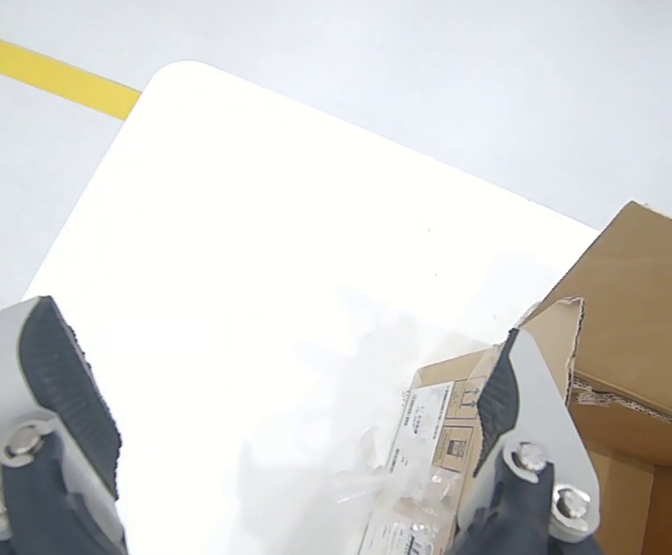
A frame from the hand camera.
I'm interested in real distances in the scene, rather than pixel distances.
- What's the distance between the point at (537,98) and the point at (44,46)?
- 1.50 m
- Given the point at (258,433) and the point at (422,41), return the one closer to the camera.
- the point at (258,433)
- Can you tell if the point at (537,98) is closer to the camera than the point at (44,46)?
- no
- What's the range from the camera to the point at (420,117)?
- 1.36 m
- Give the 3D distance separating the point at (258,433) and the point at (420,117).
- 1.18 m
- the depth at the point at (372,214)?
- 0.52 m
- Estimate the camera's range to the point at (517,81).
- 1.48 m
